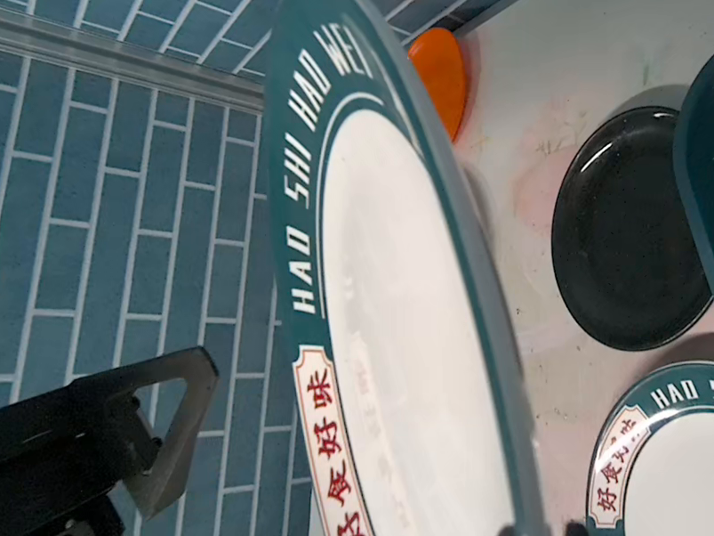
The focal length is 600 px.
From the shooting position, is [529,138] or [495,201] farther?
[495,201]

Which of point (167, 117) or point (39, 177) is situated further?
point (167, 117)

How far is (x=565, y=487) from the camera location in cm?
42.2

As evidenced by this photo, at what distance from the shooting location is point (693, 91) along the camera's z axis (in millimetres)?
266

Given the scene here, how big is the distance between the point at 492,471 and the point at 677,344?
10.40 inches

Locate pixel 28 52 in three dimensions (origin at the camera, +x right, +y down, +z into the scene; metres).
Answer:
(-0.341, -0.228, 0.785)

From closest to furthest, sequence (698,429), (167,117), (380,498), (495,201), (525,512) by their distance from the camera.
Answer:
(525,512), (380,498), (698,429), (495,201), (167,117)

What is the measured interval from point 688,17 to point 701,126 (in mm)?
130

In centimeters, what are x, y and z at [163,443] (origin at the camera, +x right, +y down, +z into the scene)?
(-7.1, 6.5, 28.6)

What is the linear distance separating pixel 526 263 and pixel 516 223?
1.45 inches

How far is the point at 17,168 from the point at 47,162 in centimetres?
2.7

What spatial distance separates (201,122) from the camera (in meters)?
0.860

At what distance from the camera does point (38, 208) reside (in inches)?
30.82

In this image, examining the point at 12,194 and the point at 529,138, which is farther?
the point at 12,194

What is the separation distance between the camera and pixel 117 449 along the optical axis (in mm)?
294

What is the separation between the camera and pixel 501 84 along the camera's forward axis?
21.02 inches

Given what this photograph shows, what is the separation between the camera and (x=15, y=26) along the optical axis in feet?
2.518

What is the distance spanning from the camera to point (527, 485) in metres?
0.075

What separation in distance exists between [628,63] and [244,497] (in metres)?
0.680

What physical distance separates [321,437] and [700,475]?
231 mm

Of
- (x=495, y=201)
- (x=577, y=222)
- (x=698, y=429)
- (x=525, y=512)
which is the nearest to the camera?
(x=525, y=512)

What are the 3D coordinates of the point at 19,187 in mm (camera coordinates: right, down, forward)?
(-340, -87, 778)

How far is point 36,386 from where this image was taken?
0.770 m
